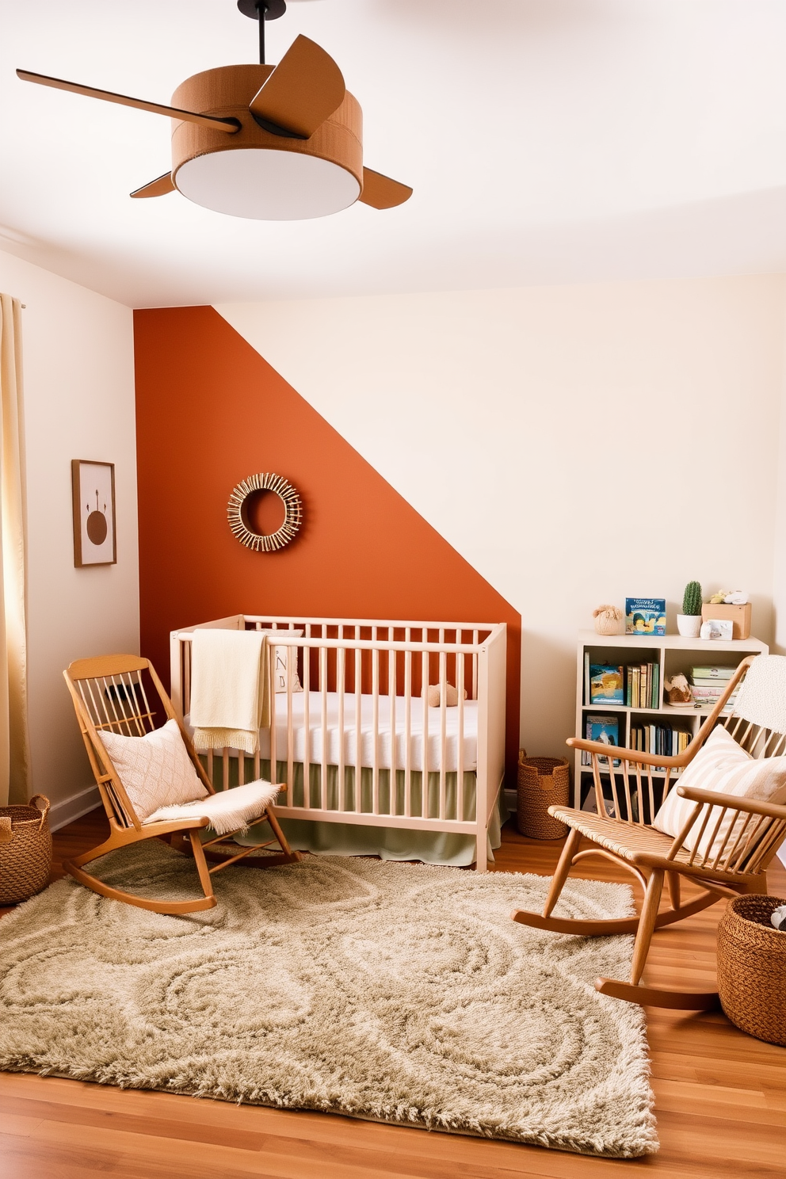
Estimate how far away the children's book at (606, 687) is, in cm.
360.2
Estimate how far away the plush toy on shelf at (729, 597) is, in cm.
365.0
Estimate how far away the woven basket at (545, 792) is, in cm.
365.0
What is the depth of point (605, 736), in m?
3.672
